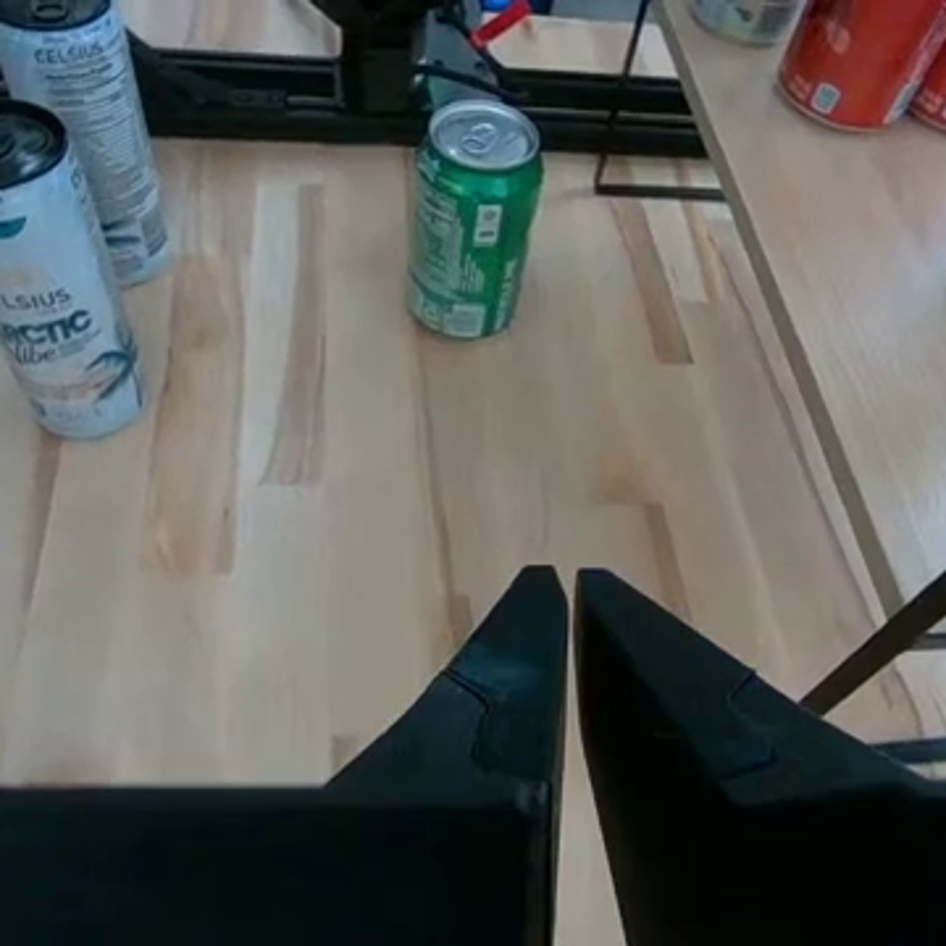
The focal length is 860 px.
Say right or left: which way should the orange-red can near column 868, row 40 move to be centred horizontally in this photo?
Left
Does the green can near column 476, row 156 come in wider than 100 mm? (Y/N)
N
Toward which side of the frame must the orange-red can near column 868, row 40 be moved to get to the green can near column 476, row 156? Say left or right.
Left
